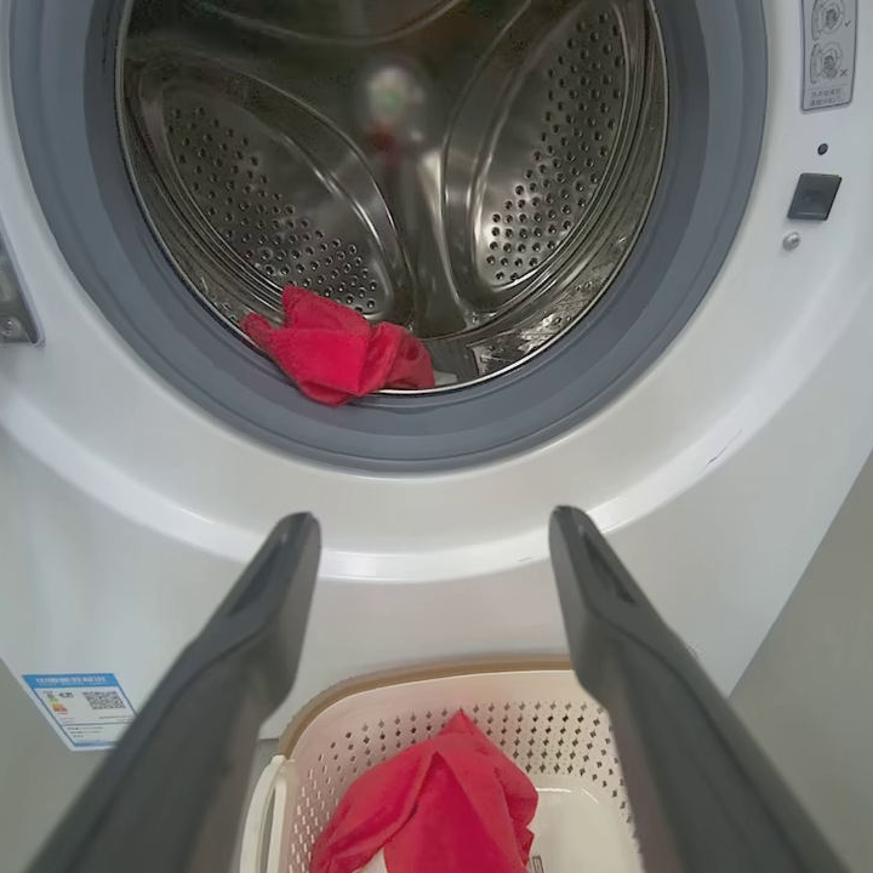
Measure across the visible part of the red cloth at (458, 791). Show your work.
Actual size ≈ 15.2 cm
Opposite edges: (347, 791), (535, 791)
Size in the image = 535 − 347 = 188 px
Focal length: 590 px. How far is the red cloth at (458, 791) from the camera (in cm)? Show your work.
Depth = focal length × actual size / size in the image = 590 × 15.2 / 188 = 47.7 cm
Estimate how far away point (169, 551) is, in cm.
35.2
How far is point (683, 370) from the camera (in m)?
0.35
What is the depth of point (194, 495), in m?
0.35
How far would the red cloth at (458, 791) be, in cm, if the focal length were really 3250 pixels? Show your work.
Depth = focal length × actual size / size in the image = 3250 × 15.2 / 188 = 262.8 cm
